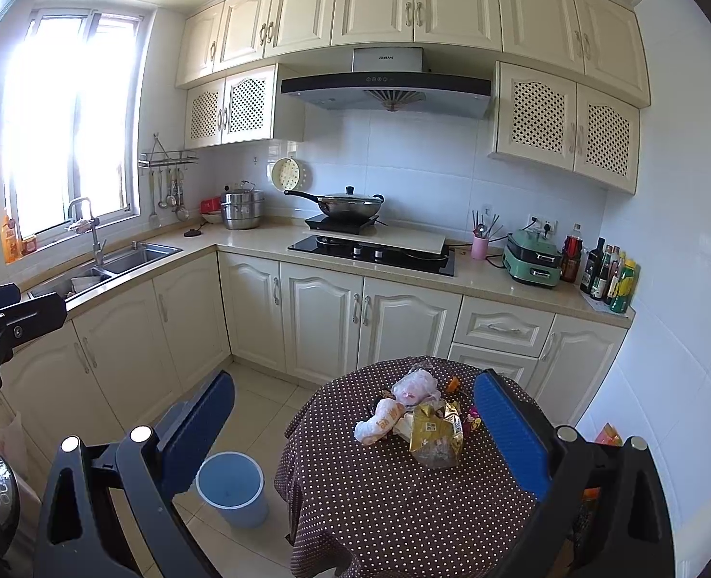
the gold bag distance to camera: 46.7 cm.
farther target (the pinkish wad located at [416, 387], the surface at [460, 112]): The surface at [460, 112].
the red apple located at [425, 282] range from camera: Not in frame.
